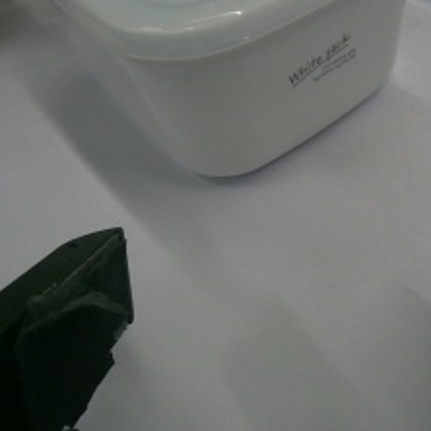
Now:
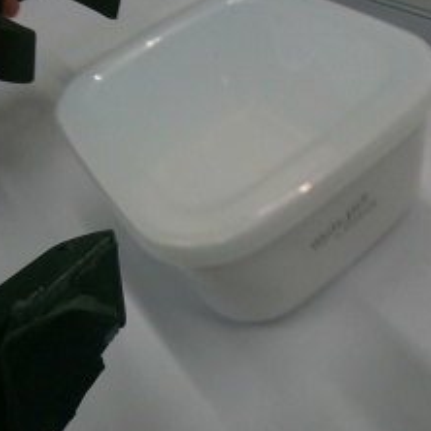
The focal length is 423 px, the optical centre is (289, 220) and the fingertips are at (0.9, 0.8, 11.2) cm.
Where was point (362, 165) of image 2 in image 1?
out of view
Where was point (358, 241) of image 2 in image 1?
[331, 105]
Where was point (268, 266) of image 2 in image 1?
[241, 91]
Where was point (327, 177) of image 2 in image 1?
out of view
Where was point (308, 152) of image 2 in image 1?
out of view
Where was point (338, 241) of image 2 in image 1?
[315, 87]
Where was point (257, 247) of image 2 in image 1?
[234, 51]
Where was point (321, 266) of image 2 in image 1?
[295, 117]
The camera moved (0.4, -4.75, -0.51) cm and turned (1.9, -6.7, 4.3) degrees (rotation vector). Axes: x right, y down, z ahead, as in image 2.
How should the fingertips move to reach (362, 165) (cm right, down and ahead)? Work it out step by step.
Same point in image 1: out of view, so can't triangulate
Estimated depth ≈ 12.6 cm
Right of the camera = (x - centre x) * depth / focal length = (362 - 289) * 12.6 / 423 = 2.2 cm
Down from the camera = (y - centre y) * depth / focal length = (165 - 220) * 12.6 / 423 = -1.6 cm
Offset = (right, down, depth) - fingertips = (2.2, -1.6, 12.6) - (0.9, 0.8, 11.2) = (1.3, -2.4, 1.4) cm
Would closing now pinch that exact spot? no
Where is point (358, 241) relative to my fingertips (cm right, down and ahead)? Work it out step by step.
Same point in image 1: (331, 105)
Lens distortion: small
Without the rotation = (331, 105) rotated by (-1.9, 6.7, -4.3) degrees = (373, 113)
Shift in y = 113 - 241 = -128 px
Pixels from centre = 113 - 220 = -107 px
Depth = (focal length * move down - pixels from centre * move ahead) / shift = (423 * (-4.75) - (-107) * (-0.51)) / (-128) = (-2009.25 - 54.57) / (-128) = -2063.82 / (-128) = 16.1 cm
Right of the camera = (x - centre x) * depth / focal length = (358 - 289) * 16.1 / 423 = 2.6 cm
Down from the camera = (y - centre y) * depth / focal length = (241 - 220) * 16.1 / 423 = 0.8 cm
Offset = (right, down, depth) - fingertips = (2.6, 0.8, 16.1) - (0.9, 0.8, 11.2) = (1.7, 0.0, 4.9) cm
Would closing now pinch that exact spot? no
